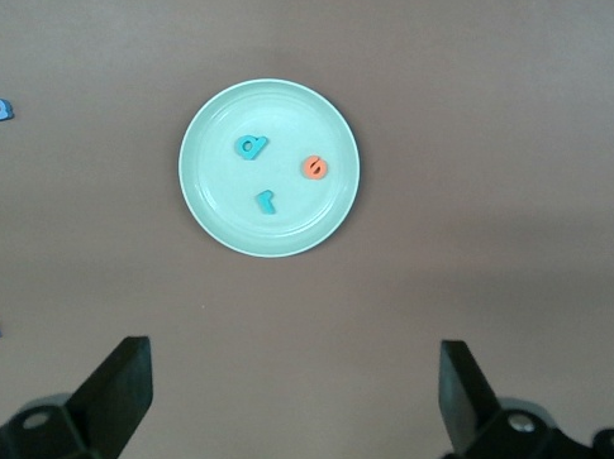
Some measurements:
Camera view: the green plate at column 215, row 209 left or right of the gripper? Left.
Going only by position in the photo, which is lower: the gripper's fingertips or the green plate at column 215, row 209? The gripper's fingertips.
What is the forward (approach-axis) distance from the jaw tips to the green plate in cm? About 39.5 cm.
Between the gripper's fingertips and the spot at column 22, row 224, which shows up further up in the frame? The spot at column 22, row 224.
